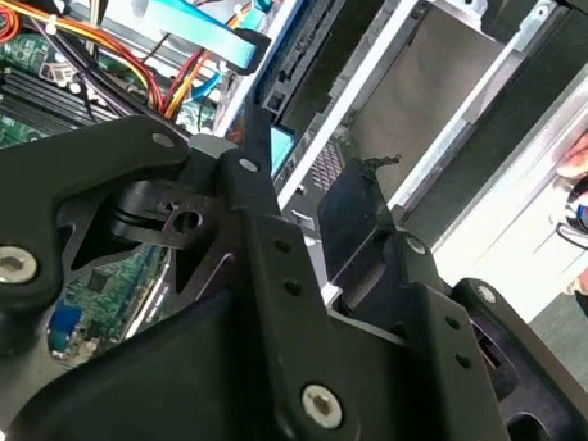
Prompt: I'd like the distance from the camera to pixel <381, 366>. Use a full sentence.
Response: Along the camera's viewing axis, pixel <381, 366> is 8.7 centimeters out.

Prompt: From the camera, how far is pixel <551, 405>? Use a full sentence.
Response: The camera is separated from pixel <551, 405> by 9.7 centimeters.

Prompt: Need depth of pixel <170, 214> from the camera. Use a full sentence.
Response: The estimated depth of pixel <170, 214> from the camera is 10.4 centimeters.

